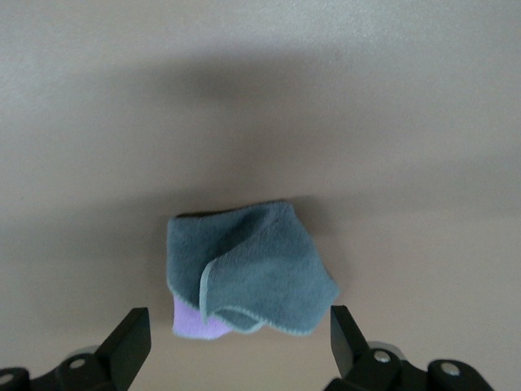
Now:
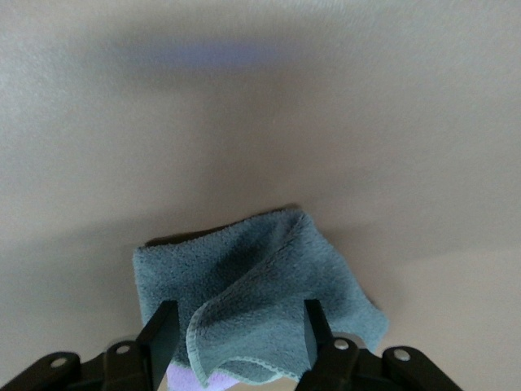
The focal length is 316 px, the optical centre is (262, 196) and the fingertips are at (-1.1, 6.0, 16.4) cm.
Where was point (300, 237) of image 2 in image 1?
[284, 219]
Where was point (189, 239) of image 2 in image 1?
[209, 214]
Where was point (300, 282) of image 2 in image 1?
[280, 248]
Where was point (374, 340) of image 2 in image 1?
[326, 300]
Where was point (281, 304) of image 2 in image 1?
[266, 263]
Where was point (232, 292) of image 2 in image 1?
[235, 252]
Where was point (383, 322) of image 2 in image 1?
[334, 287]
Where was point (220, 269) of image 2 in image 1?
[228, 236]
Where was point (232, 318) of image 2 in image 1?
[234, 268]
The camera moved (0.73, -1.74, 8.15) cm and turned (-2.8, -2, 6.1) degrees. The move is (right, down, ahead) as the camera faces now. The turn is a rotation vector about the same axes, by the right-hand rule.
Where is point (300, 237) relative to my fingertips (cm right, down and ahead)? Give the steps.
Same point in image 1: (284, 219)
Lens distortion: small
Without the rotation = (284, 219) rotated by (2.8, 2, -6.1) degrees = (297, 201)
Disparity in y = 201 - 237 = -36 px
Pixels from centre = 201 - 196 = 5 px
Depth = (focal length * move down - pixels from centre * move ahead) / disparity = (316 * (-1.74) - 5 * 8.15) / (-36) = (-549.84 - 40.75) / (-36) = -590.59 / (-36) = 16.4 cm
Right of the camera = (x - centre x) * depth / focal length = (300 - 262) * 16.4 / 316 = 2.0 cm
Down from the camera = (y - centre y) * depth / focal length = (237 - 196) * 16.4 / 316 = 2.1 cm
Offset = (right, down, depth) - fingertips = (2.0, 2.1, 16.4) - (-1.1, 6.0, 16.4) = (3.1, -3.9, 0.0) cm
Between the fingers? no
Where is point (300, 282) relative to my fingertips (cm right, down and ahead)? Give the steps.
Same point in image 1: (280, 248)
Lens distortion: small
Without the rotation = (280, 248) rotated by (2.8, 2, -6.1) degrees = (296, 230)
Disparity in y = 230 - 282 = -52 px
Pixels from centre = 230 - 196 = 34 px
Depth = (focal length * move down - pixels from centre * move ahead) / disparity = (316 * (-1.74) - 34 * 8.15) / (-52) = (-549.84 - 277.1) / (-52) = -826.94 / (-52) = 15.9 cm
Right of the camera = (x - centre x) * depth / focal length = (300 - 262) * 15.9 / 316 = 1.9 cm
Down from the camera = (y - centre y) * depth / focal length = (282 - 196) * 15.9 / 316 = 4.3 cm
Offset = (right, down, depth) - fingertips = (1.9, 4.3, 15.9) - (-1.1, 6.0, 16.4) = (3.0, -1.7, -0.5) cm
Between the fingers? maybe
